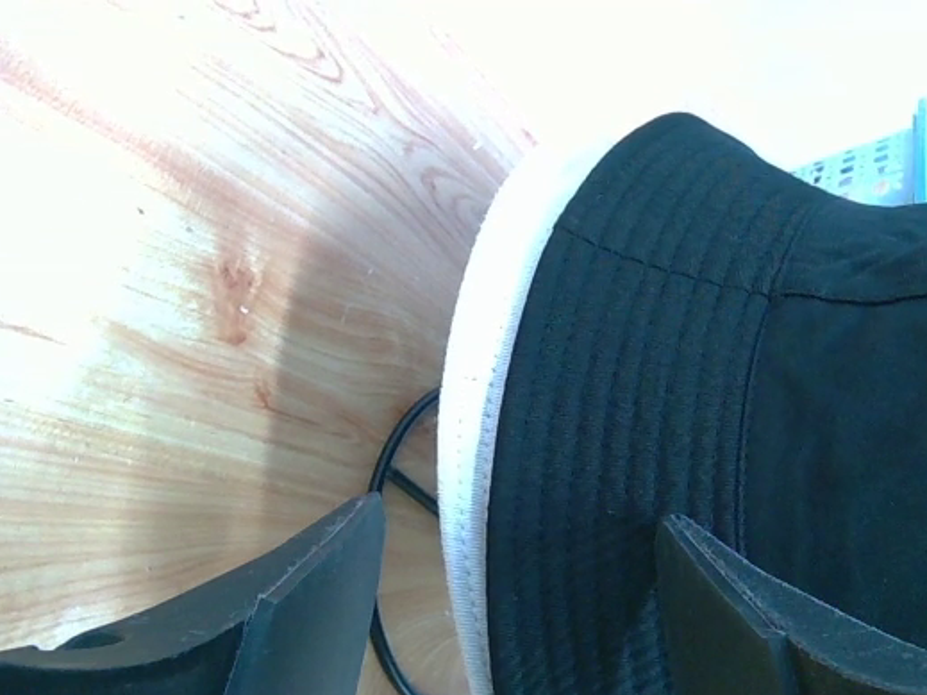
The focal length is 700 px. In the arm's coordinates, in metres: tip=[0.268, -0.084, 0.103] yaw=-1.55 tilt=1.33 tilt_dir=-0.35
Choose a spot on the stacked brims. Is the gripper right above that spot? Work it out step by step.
Stacked brims: at (527, 536)
Where the gripper would land: (518, 521)
Gap right in the image ≈ 0.001 m
Gap up in the image ≈ -0.003 m
Image right, in the arm's axes = (cos(yaw), sin(yaw)) = (cos(-1.55), sin(-1.55)) = (0.021, -1.000)
Image up, in the arm's axes = (-sin(yaw), cos(yaw)) = (1.000, 0.021)
Move = gap right × image right + gap up × image up = 0.001 × (0.021, -1.000) + (-0.003) × (1.000, 0.021) = (-0.003, -0.001) m
Target = tip + move = (0.268, -0.084) + (-0.003, -0.001) = (0.265, -0.085) m
Distance to move = √((-0.003)² + (-0.001)²) = 0.003 m
Lined up (within 0.02 m)? 0.003 < 0.02, so yes
